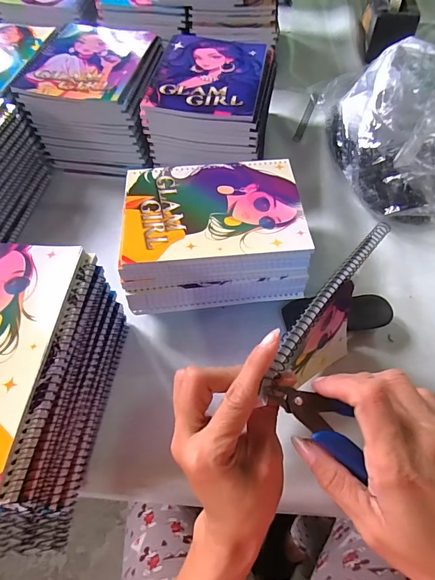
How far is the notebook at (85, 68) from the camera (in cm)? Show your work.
Edge pixels: (12, 91), (159, 41)
Physical size ≈ 23.0 cm
Size in pixels = sqrt((159 - 12)^2 + (91 - 41)^2) = 155 px
Focal length ≈ 380 px
Distance from the camera = focal length * physical size / size in pixels = 380 * 23.0 / 155 = 56.4 cm
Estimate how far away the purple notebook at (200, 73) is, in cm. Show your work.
Edge pixels: (157, 68), (261, 86)
Physical size ≈ 15.1 cm
Size in pixels = sqrt((261 - 157)^2 + (86 - 68)^2) = 106 px
Distance from the camera = focal length * physical size / size in pixels = 380 * 15.1 / 106 = 54.1 cm
